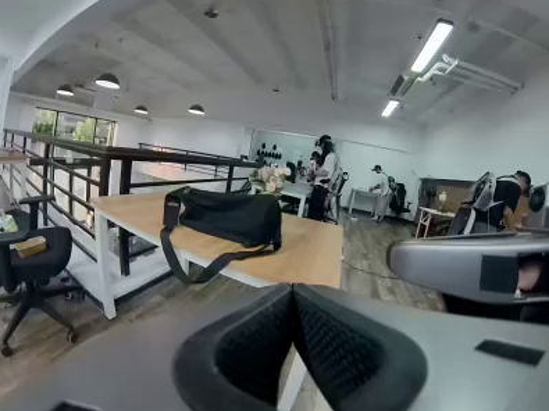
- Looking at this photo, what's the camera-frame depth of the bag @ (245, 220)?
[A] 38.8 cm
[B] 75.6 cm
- B
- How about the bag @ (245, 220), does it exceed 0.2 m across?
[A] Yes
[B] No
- A
